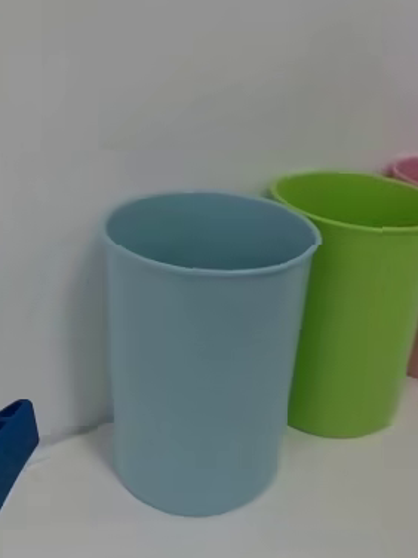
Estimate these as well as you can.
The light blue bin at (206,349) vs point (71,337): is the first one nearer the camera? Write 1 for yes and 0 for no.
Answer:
1
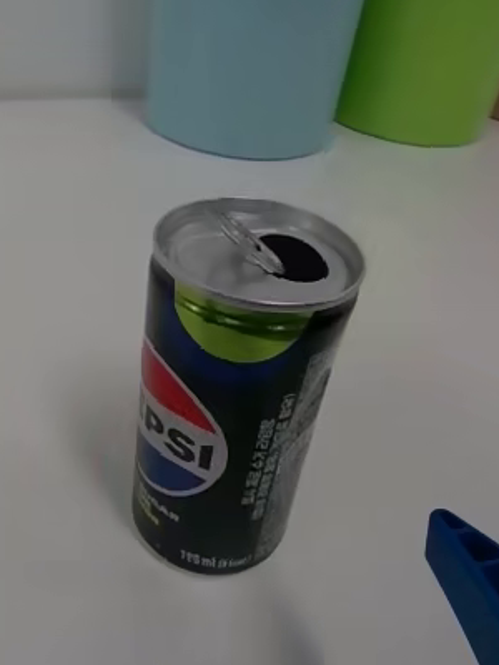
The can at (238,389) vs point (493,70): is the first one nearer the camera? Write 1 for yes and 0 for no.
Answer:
1
